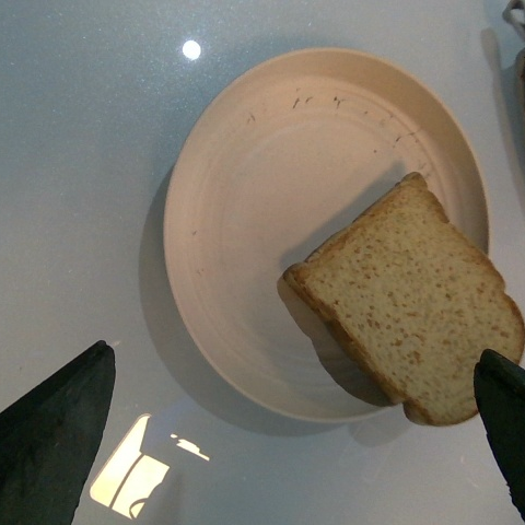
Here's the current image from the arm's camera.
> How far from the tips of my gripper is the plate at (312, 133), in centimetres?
21.2 centimetres
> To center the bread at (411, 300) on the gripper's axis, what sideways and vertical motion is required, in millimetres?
right 87 millimetres, down 78 millimetres
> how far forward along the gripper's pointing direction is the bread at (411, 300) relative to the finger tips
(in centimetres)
14.0 centimetres
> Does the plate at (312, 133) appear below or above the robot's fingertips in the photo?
above
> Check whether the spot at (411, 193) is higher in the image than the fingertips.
yes
